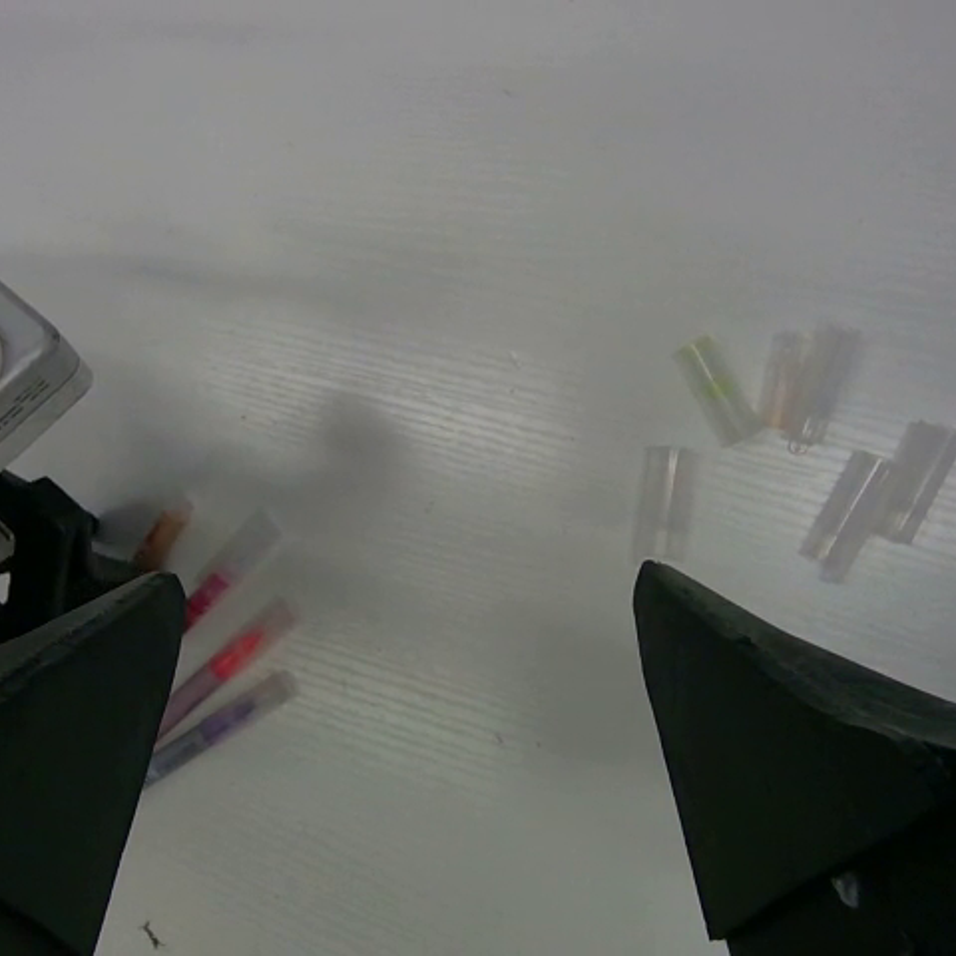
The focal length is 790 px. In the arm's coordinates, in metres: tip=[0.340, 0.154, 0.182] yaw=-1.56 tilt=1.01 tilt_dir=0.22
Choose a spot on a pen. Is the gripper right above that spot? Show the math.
Pen: pixel (277, 688)
Where the gripper would land: (550, 572)
Error right in the image: about -0.116 m
Error up in the image: about -0.048 m
Image right, in the arm's axes = (cos(yaw), sin(yaw)) = (cos(-1.56), sin(-1.56)) = (0.011, -1.000)
Image up, in the arm's axes = (-sin(yaw), cos(yaw)) = (1.000, 0.011)
Move = error right * image right + error up * image up = -0.116 * (0.011, -1.000) + (-0.048) * (1.000, 0.011) = (-0.049, 0.115) m
Goal = tip + move = (0.340, 0.154) + (-0.049, 0.115) = (0.291, 0.269) m
Length of the move = sqrt((-0.049)^2 + 0.115^2) = 0.125 m
Lined up (within 0.02 m)? 0.125 >= 0.02, so no
